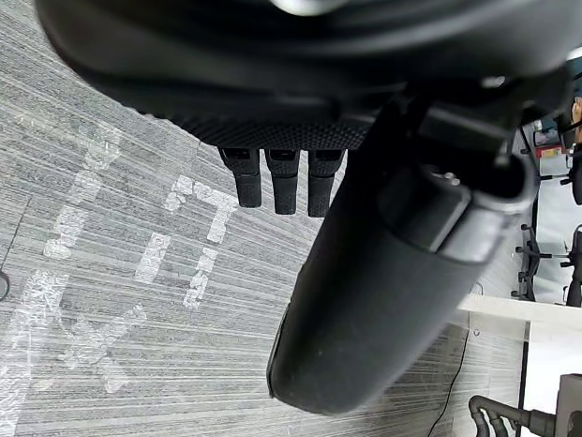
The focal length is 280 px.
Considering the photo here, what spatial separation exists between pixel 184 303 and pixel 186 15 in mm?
697

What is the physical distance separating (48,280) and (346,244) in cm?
64.2

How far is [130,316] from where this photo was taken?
0.59 m

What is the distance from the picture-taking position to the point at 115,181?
1.886ft

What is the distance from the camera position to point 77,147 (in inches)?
21.08

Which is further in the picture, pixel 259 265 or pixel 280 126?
pixel 259 265

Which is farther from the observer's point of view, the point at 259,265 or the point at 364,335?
the point at 259,265

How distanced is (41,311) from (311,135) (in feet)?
2.11

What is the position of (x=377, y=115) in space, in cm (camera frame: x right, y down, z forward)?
(1.7, -2.0, 5.5)

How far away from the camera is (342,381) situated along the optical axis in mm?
60

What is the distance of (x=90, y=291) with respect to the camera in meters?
0.55

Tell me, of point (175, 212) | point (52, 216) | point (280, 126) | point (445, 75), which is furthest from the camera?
point (175, 212)

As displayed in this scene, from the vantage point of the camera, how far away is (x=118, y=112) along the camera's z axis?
22.83 inches

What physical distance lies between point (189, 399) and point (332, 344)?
0.76 meters

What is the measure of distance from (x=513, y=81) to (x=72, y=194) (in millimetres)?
650

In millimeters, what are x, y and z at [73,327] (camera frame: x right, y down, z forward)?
(-403, 203, 529)

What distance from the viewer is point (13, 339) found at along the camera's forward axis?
473mm

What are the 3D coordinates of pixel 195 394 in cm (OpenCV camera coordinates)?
(-22.5, 41.7, 65.9)

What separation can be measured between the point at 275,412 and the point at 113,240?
0.64 meters

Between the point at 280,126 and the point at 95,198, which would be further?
the point at 95,198

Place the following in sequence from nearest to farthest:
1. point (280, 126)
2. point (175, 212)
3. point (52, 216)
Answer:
1. point (280, 126)
2. point (52, 216)
3. point (175, 212)

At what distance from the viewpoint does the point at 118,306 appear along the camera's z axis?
0.58m

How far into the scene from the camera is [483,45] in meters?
0.04
